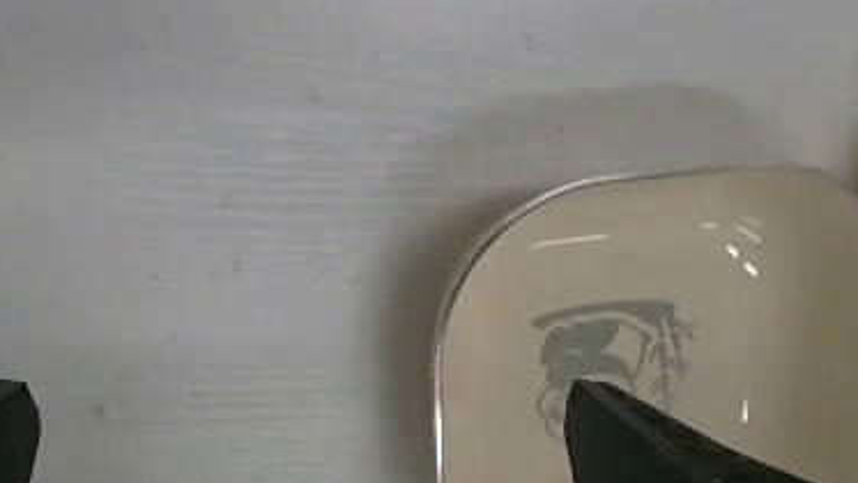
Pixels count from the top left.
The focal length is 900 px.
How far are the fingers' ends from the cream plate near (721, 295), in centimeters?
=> Approximately 19.9 cm.
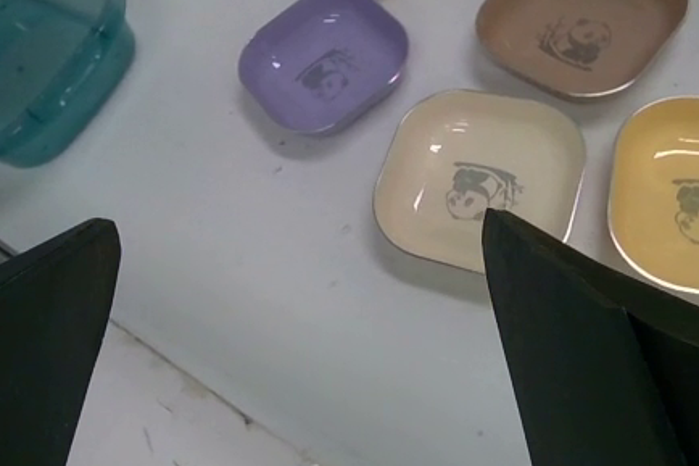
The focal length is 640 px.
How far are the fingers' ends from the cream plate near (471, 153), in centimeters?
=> Approximately 38.2 cm.
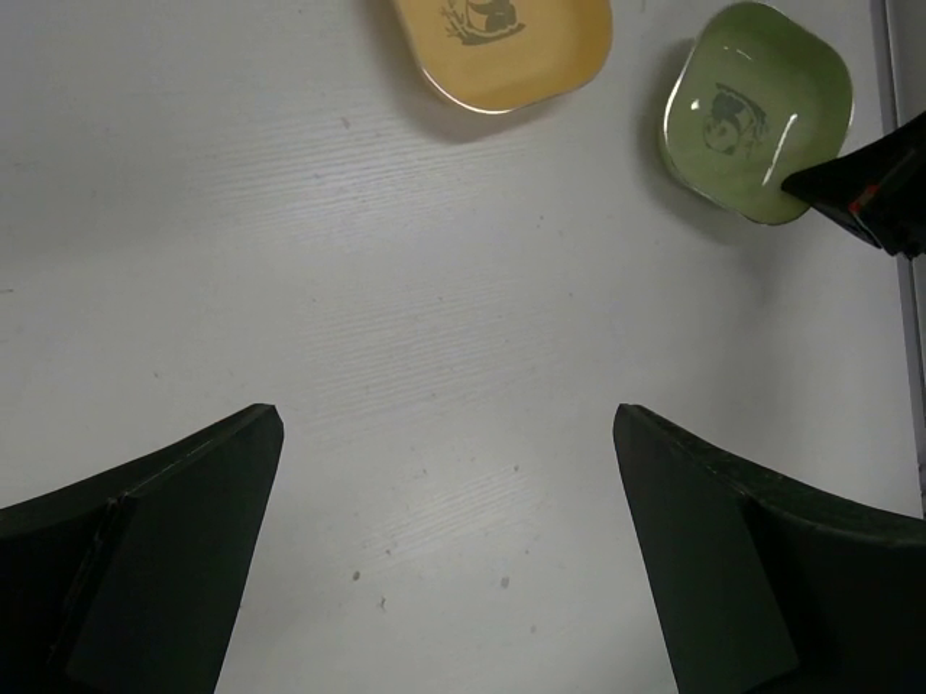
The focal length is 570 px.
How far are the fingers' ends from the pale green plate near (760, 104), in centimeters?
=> Approximately 44.8 cm.
